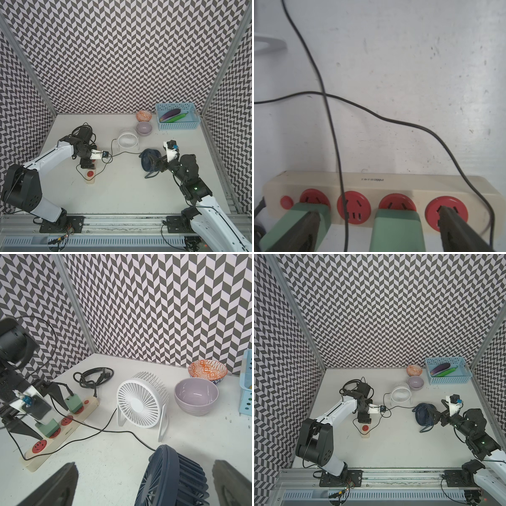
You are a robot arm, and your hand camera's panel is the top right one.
fingers to the cream power strip at (384, 182) forward along the tool axis = 43 mm.
the cream power strip at (384, 182) L-R distance from jaws = 21 mm right.
